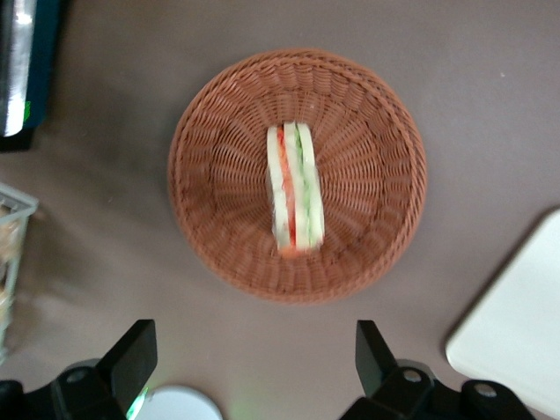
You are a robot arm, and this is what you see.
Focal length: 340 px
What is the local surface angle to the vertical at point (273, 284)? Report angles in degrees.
36 degrees.
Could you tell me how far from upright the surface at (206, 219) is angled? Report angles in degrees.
37 degrees.
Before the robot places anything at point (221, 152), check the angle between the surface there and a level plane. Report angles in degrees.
7 degrees.
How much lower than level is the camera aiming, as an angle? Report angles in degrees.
72 degrees.
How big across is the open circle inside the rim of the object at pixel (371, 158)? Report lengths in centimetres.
27 centimeters.
